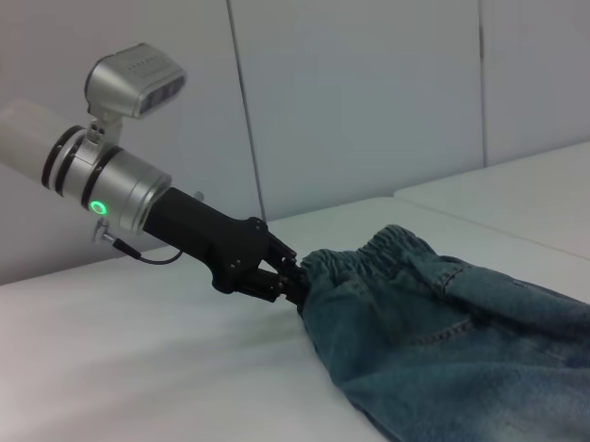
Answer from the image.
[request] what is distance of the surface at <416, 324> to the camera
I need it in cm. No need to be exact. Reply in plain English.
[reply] The surface at <416, 324> lies at roughly 43 cm from the camera.
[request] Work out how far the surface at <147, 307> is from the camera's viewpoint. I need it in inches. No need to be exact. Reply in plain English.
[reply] The z-distance from the camera to the surface at <147, 307> is 22 in.
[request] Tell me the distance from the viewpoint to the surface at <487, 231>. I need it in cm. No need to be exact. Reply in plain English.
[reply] The camera sees the surface at <487, 231> at a depth of 63 cm.
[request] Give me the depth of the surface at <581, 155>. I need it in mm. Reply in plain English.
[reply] The surface at <581, 155> sits 878 mm from the camera.
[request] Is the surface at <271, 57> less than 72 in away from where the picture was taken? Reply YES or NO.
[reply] YES.
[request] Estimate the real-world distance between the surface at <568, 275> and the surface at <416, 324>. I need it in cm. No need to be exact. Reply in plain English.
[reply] The vector from the surface at <568, 275> to the surface at <416, 324> has a length of 16 cm.
